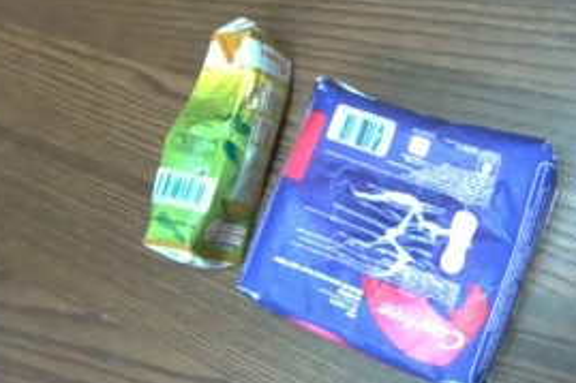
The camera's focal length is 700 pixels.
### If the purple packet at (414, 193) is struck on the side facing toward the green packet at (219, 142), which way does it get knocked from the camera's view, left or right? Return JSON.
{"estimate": "right"}

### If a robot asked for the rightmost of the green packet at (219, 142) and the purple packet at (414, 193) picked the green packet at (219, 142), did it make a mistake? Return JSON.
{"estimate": "yes"}

